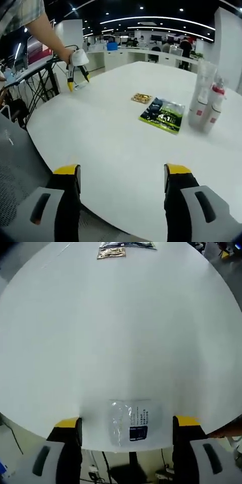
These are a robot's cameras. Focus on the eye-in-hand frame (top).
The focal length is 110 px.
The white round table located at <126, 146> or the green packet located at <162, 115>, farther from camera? For the white round table located at <126, 146> versus the green packet located at <162, 115>, the deeper object is the green packet.
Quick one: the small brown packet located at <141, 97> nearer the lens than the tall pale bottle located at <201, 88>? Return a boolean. false
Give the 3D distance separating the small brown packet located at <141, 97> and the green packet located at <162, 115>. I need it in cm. The Euclidean distance from the small brown packet located at <141, 97> to the green packet located at <162, 115> measures 12 cm.
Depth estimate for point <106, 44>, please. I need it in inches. Measured from the camera, point <106, 44> is 106 in away.
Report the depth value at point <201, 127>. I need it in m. Seen from the camera, point <201, 127> lies at a depth of 0.23 m.
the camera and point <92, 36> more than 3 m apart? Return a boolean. true
